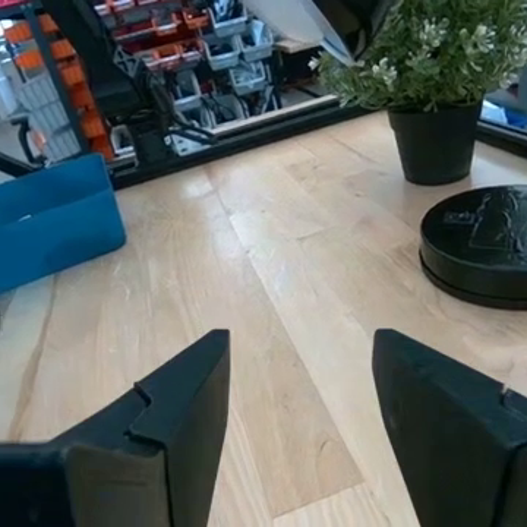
Input: What is the current distance between the fingertips and the teal-blue rectangular bin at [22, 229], in metres?
Output: Around 0.426 m
